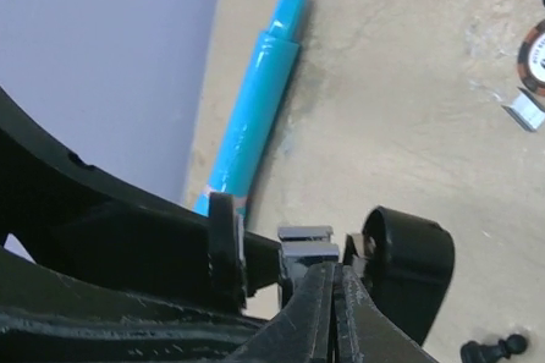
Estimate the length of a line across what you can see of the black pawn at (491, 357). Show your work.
Physical size ≈ 3.0 cm
Edge pixels: (463, 362), (523, 352)
Apparent size = √((523 − 463)² + (362 − 352)²) = 61 px
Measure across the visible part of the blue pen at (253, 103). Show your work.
Physical size ≈ 3.1 cm
Edge pixels: (237, 97), (275, 112)
Apparent size = √((275 − 237)² + (112 − 97)²) = 41 px
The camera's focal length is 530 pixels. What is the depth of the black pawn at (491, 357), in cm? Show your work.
Depth = focal length × physical size / apparent size = 530 × 3.0 / 61 = 26.1 cm
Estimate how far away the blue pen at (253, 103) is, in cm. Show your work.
Depth = focal length × physical size / apparent size = 530 × 3.1 / 41 = 40.1 cm
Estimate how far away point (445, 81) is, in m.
0.310
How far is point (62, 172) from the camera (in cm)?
15.2
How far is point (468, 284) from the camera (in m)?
0.296
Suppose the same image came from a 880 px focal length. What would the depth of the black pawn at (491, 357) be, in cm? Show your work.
Depth = focal length × physical size / apparent size = 880 × 3.0 / 61 = 43.3 cm
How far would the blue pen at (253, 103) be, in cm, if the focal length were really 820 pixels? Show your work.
Depth = focal length × physical size / apparent size = 820 × 3.1 / 41 = 62.0 cm
